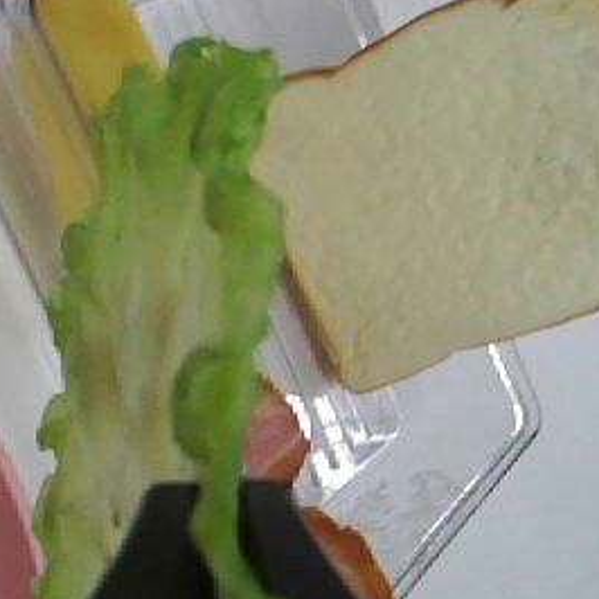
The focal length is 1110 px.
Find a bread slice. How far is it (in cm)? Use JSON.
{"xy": [521, 156], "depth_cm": 32.0}
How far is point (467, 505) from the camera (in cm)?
32.9
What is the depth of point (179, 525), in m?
0.105
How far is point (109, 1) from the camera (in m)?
0.230
